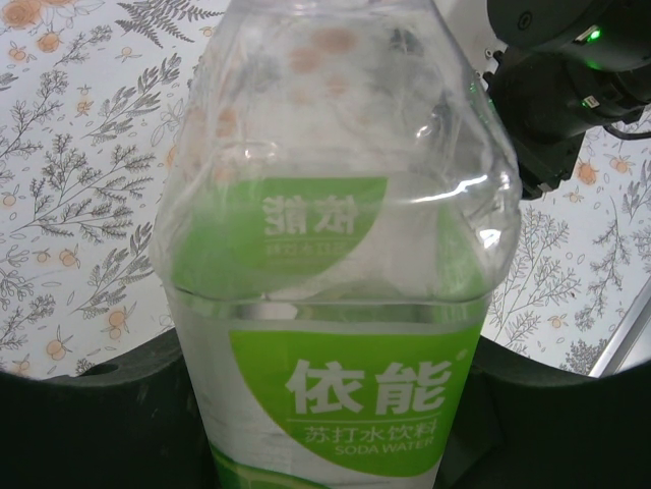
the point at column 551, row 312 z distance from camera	340 millimeters
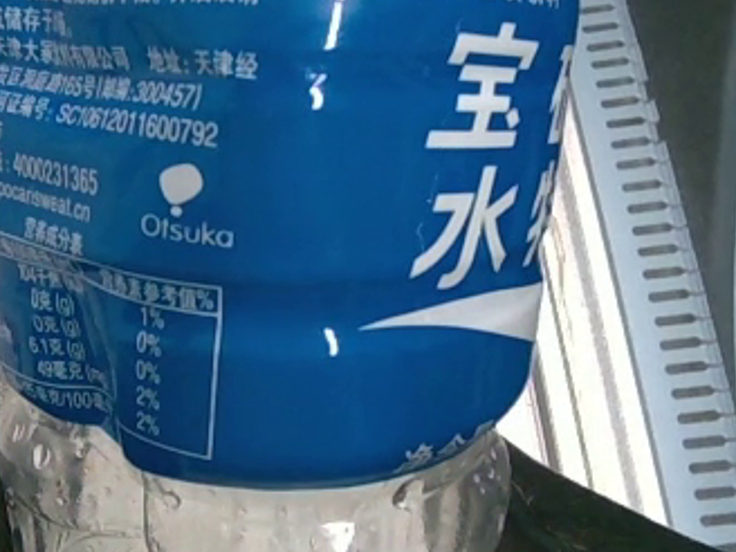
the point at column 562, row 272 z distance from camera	424 millimeters
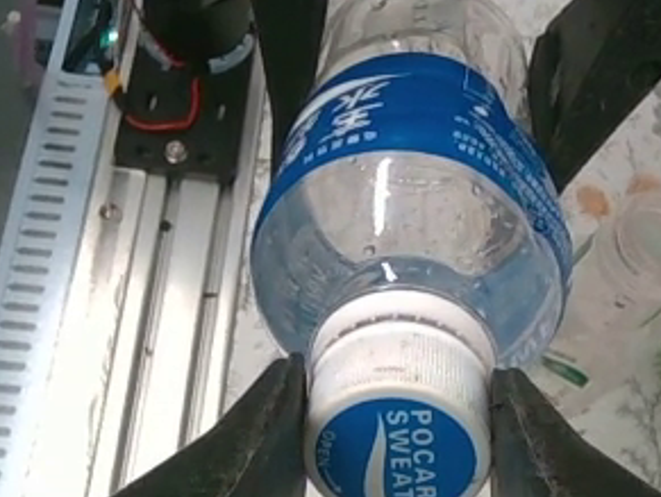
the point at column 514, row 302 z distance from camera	161 millimeters
